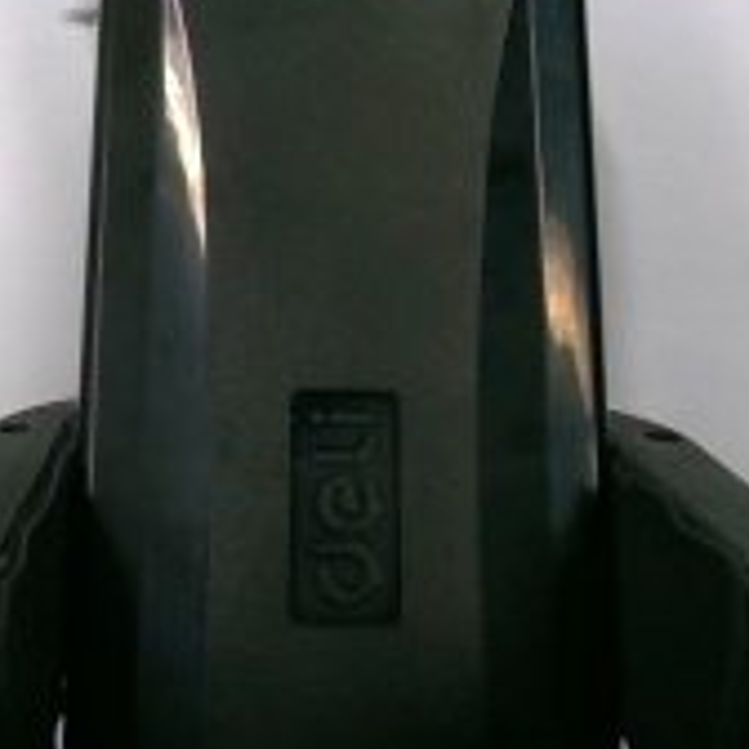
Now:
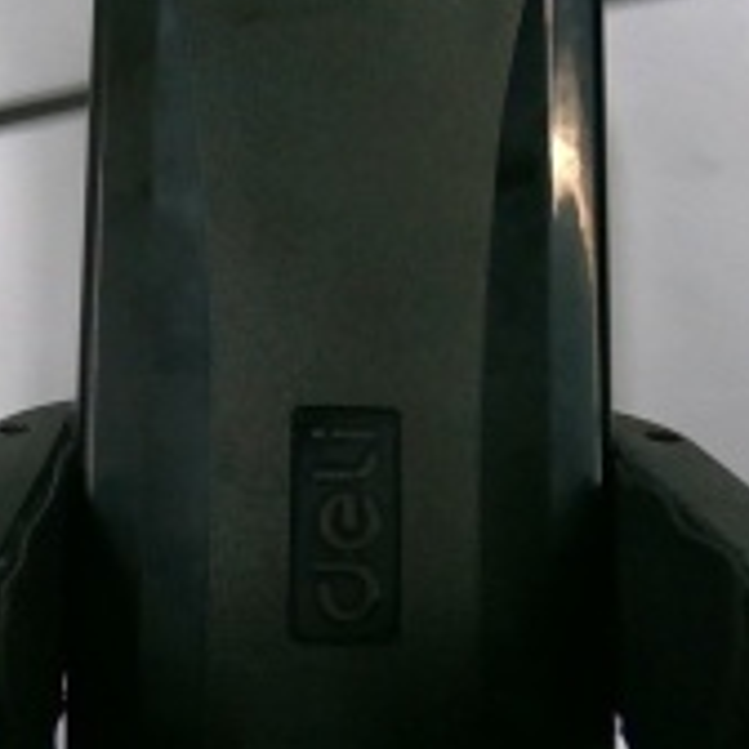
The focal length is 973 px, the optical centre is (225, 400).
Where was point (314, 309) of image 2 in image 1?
moved
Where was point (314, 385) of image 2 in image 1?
moved
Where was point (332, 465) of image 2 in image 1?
moved
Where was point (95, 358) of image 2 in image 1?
on the gripper
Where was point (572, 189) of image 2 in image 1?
moved
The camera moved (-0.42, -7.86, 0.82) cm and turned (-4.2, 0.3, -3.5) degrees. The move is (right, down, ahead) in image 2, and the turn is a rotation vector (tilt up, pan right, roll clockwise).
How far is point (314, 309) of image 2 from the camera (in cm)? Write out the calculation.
Match in image 1: it moved, so can't triangulate
Depth by eye ≈ 8.0 cm
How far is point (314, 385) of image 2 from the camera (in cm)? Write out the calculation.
Match in image 1: it moved, so can't triangulate
Depth by eye ≈ 8.0 cm
